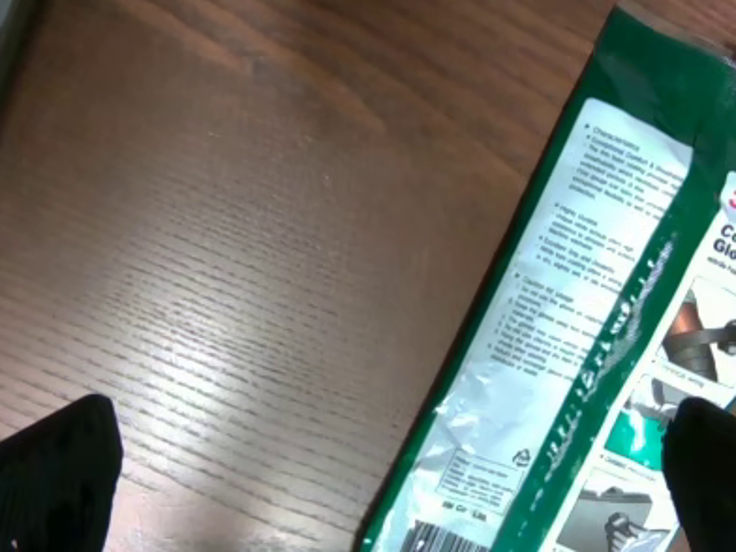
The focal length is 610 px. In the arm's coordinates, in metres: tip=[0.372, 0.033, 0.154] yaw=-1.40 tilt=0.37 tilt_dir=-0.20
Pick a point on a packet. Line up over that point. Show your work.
Packet: at (697, 177)
Going straight down, the gripper lands at: (331, 253)
Offset right in the picture ≈ 0.152 m
Offset up in the picture ≈ 0.034 m
Picture right, in the arm's axes = (cos(yaw), sin(yaw)) = (cos(-1.40), sin(-1.40)) = (0.170, -0.985)
Picture up, in the arm's axes = (-sin(yaw), cos(yaw)) = (0.985, 0.170)
Move = offset right · picture right + offset up · picture up = 0.152 · (0.170, -0.985) + 0.034 · (0.985, 0.170) = (0.059, -0.144) m
Goal = tip + move = (0.372, 0.033) + (0.059, -0.144) = (0.431, -0.111) m
Distance to move = √(0.059² + (-0.144)²) = 0.156 m
Lined up to begin with (within 0.02 m)? 0.156 ≥ 0.02, so no
